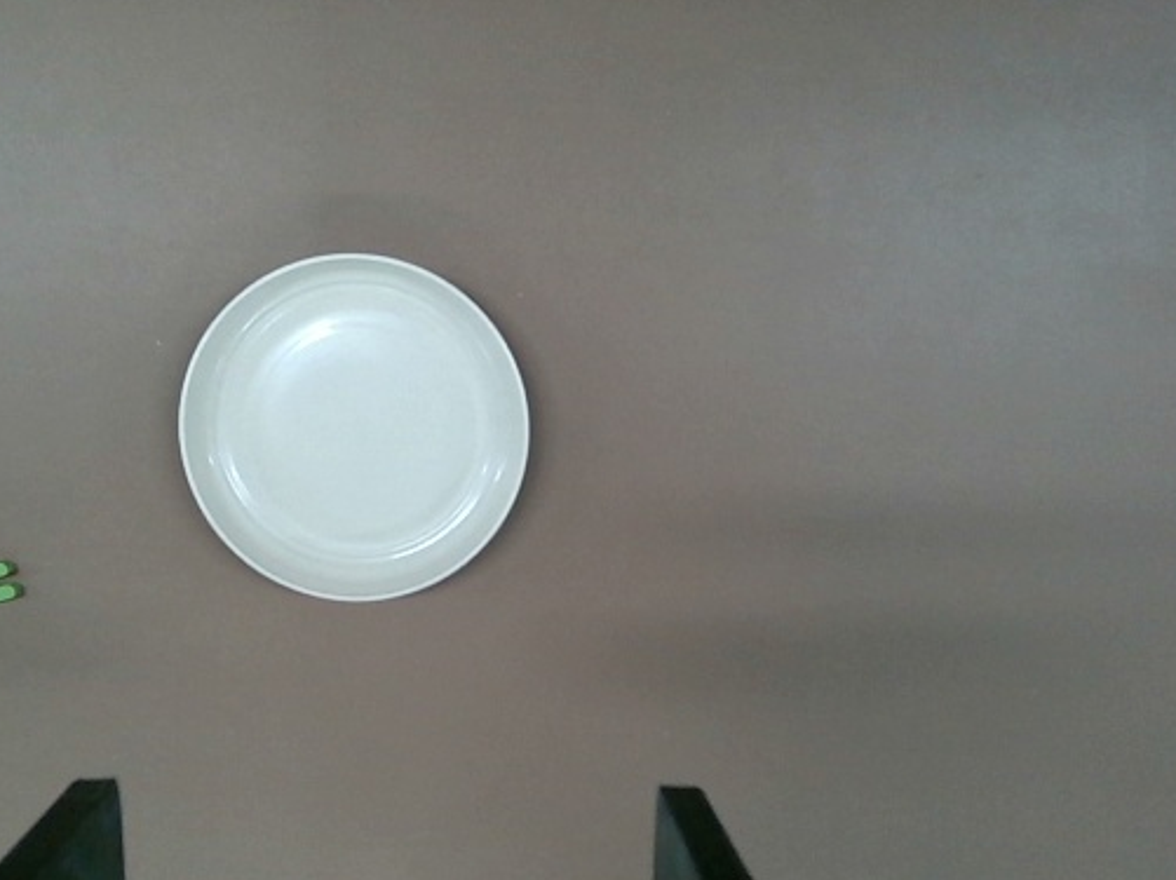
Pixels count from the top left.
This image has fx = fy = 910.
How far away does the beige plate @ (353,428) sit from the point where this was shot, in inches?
It's 21.1 in away.
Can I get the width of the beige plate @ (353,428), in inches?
It measures about 7.9 in.
